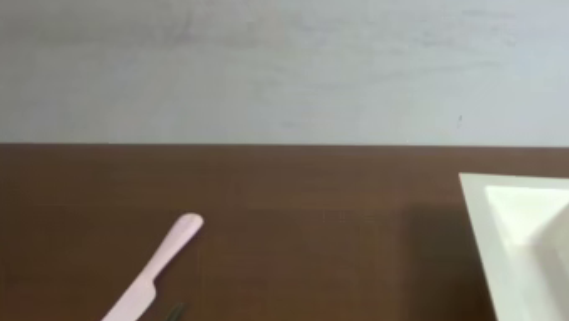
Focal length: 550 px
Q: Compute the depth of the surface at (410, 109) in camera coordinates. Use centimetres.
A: Approximately 60.0 centimetres.
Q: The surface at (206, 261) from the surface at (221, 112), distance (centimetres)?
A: I get 23.5 centimetres.
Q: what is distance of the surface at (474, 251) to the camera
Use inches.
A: Its depth is about 16.6 inches.
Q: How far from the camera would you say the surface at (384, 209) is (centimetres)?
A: It's roughly 48.5 centimetres from the lens.
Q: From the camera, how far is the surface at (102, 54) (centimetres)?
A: 59.8 centimetres, roughly.
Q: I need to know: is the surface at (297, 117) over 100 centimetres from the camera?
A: no
